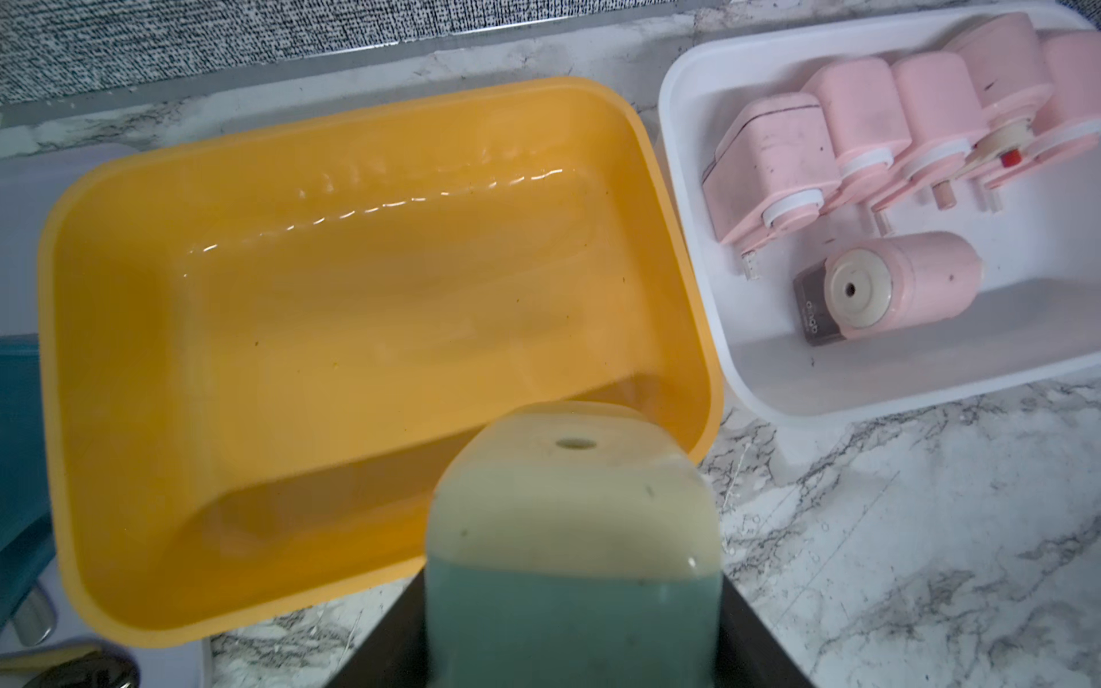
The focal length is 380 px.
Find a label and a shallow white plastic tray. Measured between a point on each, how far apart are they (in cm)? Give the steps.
Label: pixel (820, 325), depth: about 28.8 cm
Shallow white plastic tray: pixel (1007, 323), depth: about 31.5 cm
Gap across the image: about 17.3 cm
Depth gap = 31.5 - 28.8 = 2.7 cm
Total distance = sqrt(gap across the image^2 + depth gap^2) = sqrt(17.3^2 + 2.7^2) = 17.5 cm
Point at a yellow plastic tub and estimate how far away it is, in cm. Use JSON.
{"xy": [315, 292], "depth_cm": 27.9}
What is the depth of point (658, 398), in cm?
28.1
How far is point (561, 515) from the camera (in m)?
0.061
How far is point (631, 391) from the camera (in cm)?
28.5
